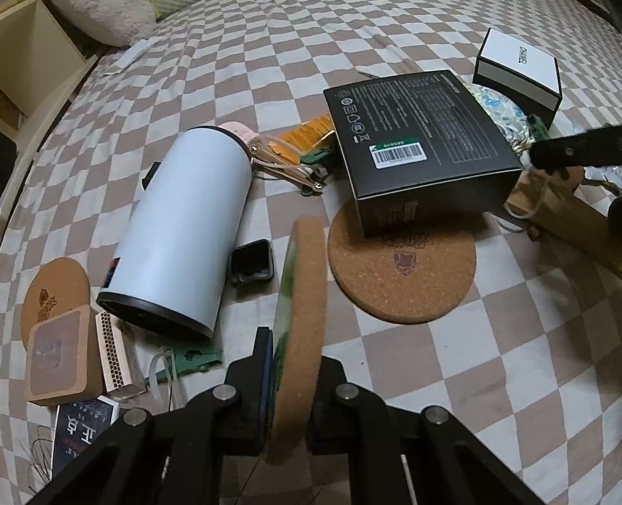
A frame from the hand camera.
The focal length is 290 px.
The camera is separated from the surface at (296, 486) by 0.112m.
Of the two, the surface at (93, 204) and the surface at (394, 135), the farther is the surface at (93, 204).
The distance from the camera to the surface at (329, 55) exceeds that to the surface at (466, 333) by 0.140m.
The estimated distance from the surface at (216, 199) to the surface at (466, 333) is 0.161m.
